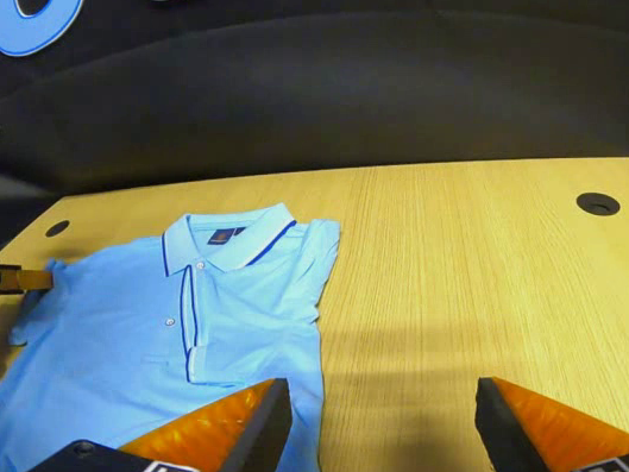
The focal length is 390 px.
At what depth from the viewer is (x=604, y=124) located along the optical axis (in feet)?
1.28

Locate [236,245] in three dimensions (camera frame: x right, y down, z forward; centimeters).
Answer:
(-8.9, 1.3, 42.5)

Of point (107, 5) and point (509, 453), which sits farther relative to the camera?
point (107, 5)

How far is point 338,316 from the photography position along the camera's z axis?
0.30 m

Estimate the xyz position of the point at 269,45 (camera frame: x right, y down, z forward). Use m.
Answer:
(-0.065, -0.262, 0.414)

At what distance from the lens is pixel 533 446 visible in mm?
80

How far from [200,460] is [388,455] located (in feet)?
0.50

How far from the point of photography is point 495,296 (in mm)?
282

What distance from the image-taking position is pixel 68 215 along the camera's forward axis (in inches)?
25.68

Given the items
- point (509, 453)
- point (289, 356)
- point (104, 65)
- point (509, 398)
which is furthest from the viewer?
point (104, 65)

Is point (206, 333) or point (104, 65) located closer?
point (206, 333)

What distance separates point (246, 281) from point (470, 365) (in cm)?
22.6

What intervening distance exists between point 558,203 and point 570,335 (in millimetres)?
212

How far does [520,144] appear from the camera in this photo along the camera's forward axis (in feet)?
1.49

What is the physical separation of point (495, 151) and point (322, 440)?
0.46 meters

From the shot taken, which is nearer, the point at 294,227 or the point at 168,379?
the point at 168,379

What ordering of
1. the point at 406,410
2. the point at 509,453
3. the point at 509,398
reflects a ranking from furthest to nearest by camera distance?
the point at 406,410 → the point at 509,398 → the point at 509,453

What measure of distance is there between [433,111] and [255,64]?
0.24 metres

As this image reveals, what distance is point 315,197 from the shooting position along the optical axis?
1.638 feet

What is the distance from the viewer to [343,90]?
17.80 inches

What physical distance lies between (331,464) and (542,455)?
158 mm

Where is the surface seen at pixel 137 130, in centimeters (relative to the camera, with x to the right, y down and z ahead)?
(-29.7, -18.8, 55.6)

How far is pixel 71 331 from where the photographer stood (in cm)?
34.2
